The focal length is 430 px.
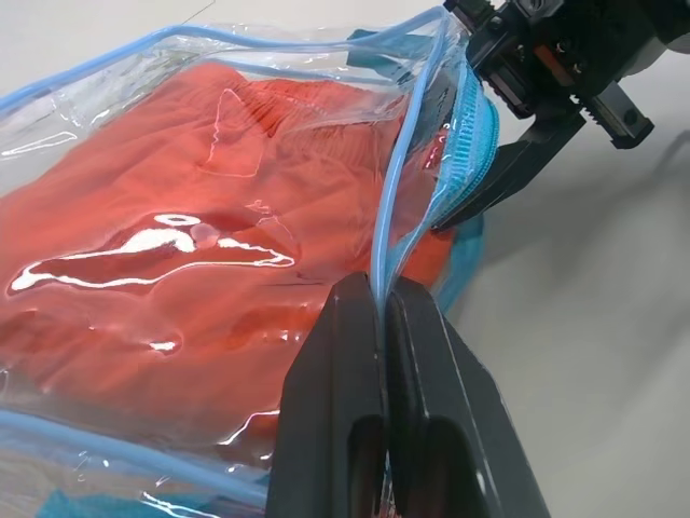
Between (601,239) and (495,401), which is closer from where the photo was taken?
(495,401)

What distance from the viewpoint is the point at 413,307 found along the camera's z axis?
0.07 metres

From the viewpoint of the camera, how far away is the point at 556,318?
0.17 metres

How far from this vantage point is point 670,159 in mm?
226

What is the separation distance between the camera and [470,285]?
0.18 meters

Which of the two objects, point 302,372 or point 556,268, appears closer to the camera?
point 302,372

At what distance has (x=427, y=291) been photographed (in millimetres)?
80

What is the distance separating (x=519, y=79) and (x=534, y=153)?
0.103ft

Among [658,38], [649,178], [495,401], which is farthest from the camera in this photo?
[649,178]

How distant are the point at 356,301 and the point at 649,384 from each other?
142 mm

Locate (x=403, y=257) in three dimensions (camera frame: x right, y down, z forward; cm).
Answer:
(1.3, -0.1, 9.1)

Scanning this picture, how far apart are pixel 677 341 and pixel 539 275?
57 millimetres

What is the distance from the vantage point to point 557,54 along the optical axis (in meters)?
0.16

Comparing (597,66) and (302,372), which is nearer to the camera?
(302,372)

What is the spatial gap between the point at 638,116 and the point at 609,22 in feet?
0.14

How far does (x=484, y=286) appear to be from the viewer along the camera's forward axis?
0.583 ft

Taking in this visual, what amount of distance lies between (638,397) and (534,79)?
0.13m

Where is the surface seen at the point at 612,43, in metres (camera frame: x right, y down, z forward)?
(0.097, -0.079, 0.152)

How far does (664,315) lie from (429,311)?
154mm

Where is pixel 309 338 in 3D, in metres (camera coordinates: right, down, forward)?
(-0.006, 0.013, 0.070)

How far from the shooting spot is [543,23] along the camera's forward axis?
15.3 cm

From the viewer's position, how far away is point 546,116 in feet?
0.57

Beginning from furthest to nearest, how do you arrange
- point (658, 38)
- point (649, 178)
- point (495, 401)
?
point (649, 178) > point (658, 38) > point (495, 401)
